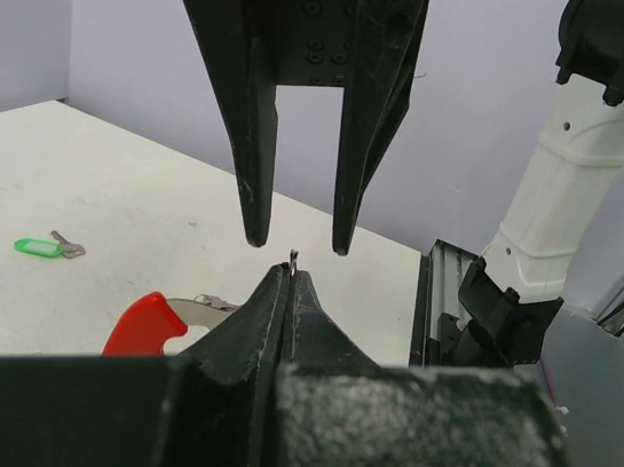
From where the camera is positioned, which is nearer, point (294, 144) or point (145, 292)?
point (145, 292)

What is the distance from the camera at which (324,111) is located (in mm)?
728

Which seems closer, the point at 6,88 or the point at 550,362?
the point at 550,362

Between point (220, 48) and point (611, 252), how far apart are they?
0.749 metres

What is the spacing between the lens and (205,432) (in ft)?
0.150

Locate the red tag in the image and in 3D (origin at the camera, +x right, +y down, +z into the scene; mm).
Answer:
[153, 323], at (-63, 36, 178)

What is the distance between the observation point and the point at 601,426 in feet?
1.723

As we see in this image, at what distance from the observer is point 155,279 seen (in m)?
0.496

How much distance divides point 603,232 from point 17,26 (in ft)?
3.148

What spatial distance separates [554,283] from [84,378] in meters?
0.443

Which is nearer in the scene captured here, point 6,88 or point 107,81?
point 6,88

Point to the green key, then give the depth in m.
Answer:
(39, 247), 0.475 m

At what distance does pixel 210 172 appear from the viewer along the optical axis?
0.747 m

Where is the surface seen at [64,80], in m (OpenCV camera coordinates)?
(-0.461, -0.285, 0.821)

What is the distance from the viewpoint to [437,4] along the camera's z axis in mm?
624

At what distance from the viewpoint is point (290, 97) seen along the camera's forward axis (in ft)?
2.400

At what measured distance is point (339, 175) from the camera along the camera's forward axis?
15.7cm

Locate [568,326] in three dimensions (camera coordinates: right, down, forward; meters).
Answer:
(0.391, 0.142, 0.688)

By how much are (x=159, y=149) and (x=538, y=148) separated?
59.4cm
